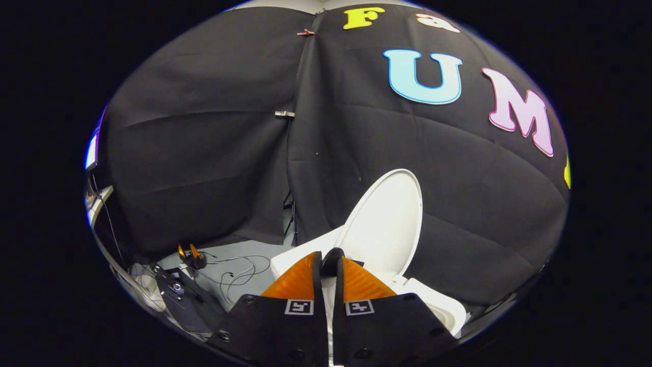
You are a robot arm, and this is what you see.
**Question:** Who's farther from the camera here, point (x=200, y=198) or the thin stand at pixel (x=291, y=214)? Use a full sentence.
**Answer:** Given point (x=200, y=198) and the thin stand at pixel (x=291, y=214), the farther one from the lens is the thin stand at pixel (x=291, y=214).

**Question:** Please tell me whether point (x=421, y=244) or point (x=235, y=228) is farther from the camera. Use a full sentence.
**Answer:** Of point (x=421, y=244) and point (x=235, y=228), the one with the larger depth is point (x=235, y=228).

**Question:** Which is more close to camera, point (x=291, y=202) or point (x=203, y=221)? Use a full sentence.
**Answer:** In this photo, of point (x=291, y=202) and point (x=203, y=221), the one closer to the camera is point (x=203, y=221).

